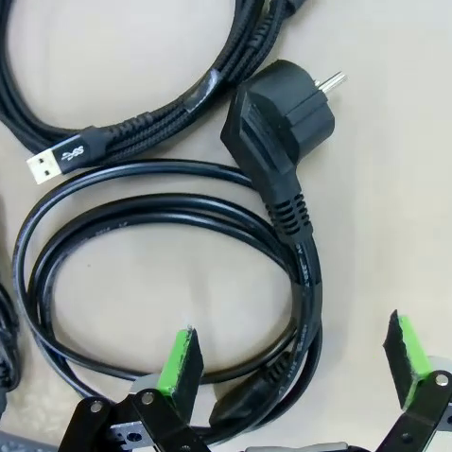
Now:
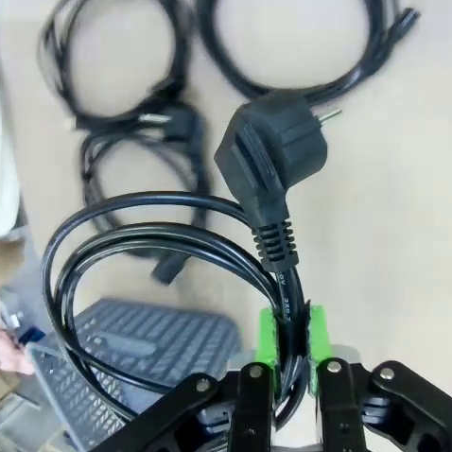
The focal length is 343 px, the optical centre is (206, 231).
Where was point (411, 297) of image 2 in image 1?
[343, 418]
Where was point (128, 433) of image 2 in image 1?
on the gripper
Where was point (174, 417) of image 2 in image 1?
on the gripper
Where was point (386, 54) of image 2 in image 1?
[264, 40]
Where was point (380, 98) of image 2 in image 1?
hidden
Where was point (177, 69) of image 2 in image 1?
out of view
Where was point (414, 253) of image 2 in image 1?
[342, 366]
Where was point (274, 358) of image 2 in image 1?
on the gripper
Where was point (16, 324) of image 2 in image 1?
out of view
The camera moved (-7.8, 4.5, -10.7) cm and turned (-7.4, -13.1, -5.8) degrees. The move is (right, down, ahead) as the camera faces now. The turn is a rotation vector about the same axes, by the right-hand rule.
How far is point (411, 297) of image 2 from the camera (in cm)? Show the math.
Match in image 1: (343, 418)
Lens distortion: too large to triangulate
Estimated depth: about 28.5 cm
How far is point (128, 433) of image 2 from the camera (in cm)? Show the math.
Match in image 1: it moves with the camera, so can't triangulate
Estimated depth: about 7.8 cm
